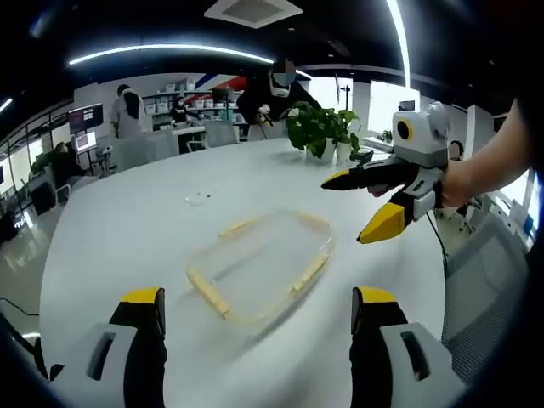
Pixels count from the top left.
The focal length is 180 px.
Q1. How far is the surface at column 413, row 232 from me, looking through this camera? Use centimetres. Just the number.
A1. 33.6

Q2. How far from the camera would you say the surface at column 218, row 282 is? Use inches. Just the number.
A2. 8.9

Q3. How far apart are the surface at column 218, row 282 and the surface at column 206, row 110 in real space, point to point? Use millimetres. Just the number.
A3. 5530

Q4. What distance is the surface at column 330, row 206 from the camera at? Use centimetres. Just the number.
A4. 43.1

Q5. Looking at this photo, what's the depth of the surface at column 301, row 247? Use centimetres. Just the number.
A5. 29.8

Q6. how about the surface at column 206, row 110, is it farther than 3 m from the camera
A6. Yep.

